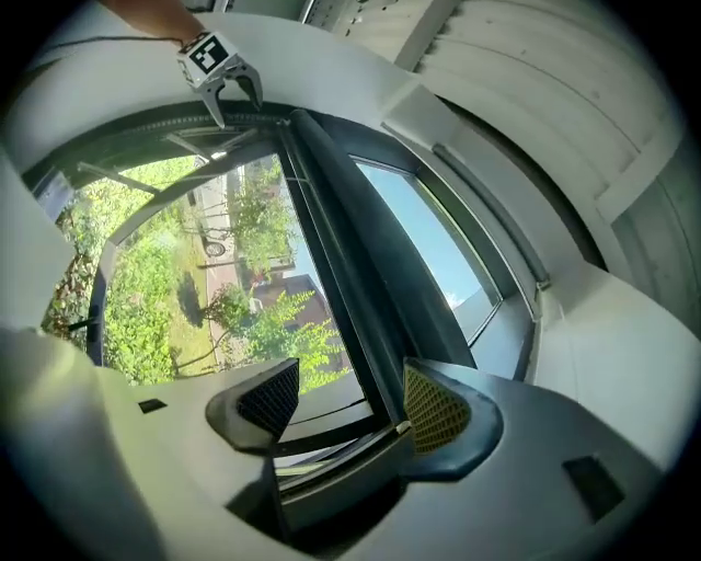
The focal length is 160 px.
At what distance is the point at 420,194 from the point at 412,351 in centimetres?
78.9

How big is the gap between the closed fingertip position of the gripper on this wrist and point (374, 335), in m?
0.044

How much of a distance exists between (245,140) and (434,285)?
0.575 metres

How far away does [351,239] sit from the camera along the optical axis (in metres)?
0.174

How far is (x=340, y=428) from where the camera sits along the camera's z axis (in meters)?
0.145

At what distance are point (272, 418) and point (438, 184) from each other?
943mm

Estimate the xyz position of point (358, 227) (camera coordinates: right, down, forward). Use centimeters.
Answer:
(1.1, -5.6, 17.9)

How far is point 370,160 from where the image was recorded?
0.622 meters

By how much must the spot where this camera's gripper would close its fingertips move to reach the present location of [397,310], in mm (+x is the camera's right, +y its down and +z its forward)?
(51, -24, 41)

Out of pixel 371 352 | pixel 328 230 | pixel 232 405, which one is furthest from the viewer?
pixel 328 230

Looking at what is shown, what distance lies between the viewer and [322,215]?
0.189 meters

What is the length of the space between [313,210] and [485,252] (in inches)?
28.81

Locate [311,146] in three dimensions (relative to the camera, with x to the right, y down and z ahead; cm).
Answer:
(-6.6, -23.5, 24.7)

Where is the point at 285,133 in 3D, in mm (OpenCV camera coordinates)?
(-142, -325, 289)

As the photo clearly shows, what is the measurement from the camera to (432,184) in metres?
0.718

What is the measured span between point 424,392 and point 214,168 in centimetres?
64.6

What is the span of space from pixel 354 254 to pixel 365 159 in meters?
0.645

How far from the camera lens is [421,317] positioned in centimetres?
14.0

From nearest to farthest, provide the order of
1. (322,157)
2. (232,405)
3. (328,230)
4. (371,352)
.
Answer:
1. (232,405)
2. (371,352)
3. (328,230)
4. (322,157)

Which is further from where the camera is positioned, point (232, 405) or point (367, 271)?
point (367, 271)

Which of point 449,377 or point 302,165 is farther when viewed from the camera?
point 302,165

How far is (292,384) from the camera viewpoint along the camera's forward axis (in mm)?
83

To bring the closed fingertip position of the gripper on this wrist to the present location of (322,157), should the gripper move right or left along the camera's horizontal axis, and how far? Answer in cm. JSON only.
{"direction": "left", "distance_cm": 3.4}

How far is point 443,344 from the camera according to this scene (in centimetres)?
13.0

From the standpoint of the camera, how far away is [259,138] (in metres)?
0.355

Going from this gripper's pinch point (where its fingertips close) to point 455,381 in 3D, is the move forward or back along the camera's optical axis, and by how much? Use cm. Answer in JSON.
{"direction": "back", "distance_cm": 5.4}

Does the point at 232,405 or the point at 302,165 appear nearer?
the point at 232,405
